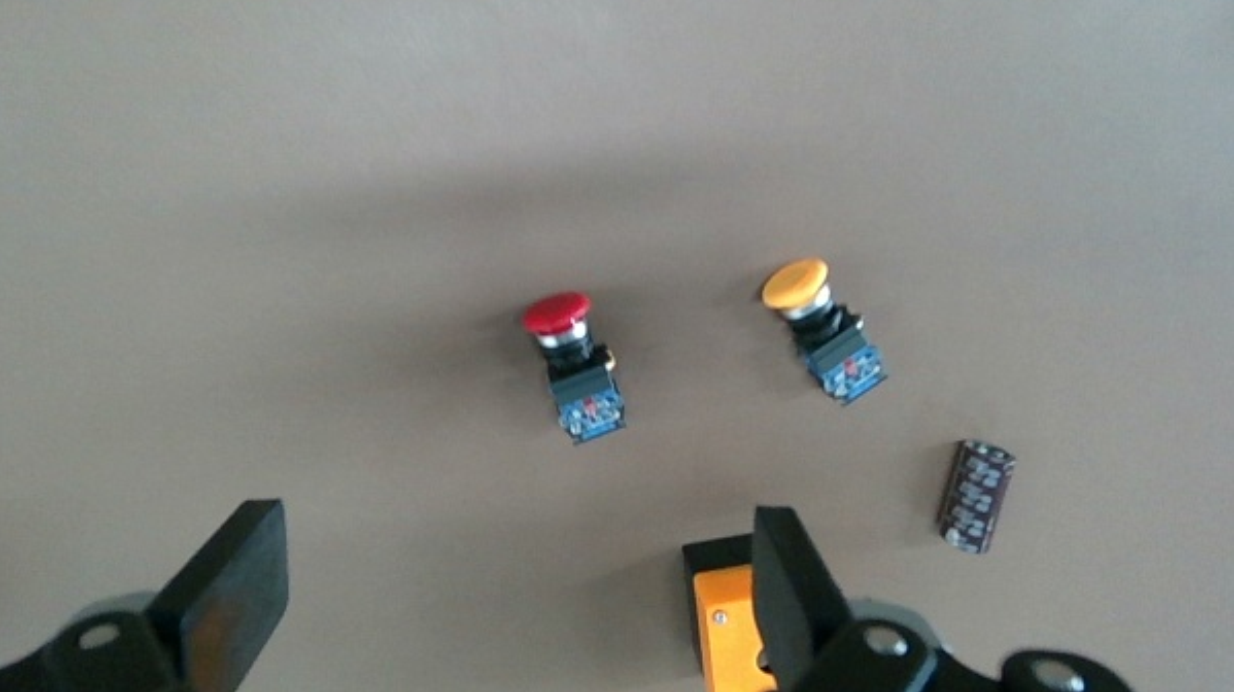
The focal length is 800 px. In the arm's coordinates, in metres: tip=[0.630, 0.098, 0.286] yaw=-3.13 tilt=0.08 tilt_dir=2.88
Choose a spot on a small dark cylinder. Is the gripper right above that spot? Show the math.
Small dark cylinder: at (977, 495)
Where the gripper would land: (515, 271)
Gap right in the image ≈ 0.272 m
Gap up in the image ≈ -0.141 m
Image right, in the arm's axes = (cos(yaw), sin(yaw)) = (cos(-3.13), sin(-3.13)) = (-1.000, -0.012)
Image up, in the arm's axes = (-sin(yaw), cos(yaw)) = (0.012, -1.000)
Move = gap right · image right + gap up · image up = 0.272 · (-1.000, -0.012) + (-0.141) · (0.012, -1.000) = (-0.274, 0.138) m
Target = tip + move = (0.630, 0.098) + (-0.274, 0.138) = (0.356, 0.236) m
Length of the move = √((-0.274)² + 0.138²) = 0.307 m
Lined up (within 0.02 m)? 0.307 ≥ 0.02, so no
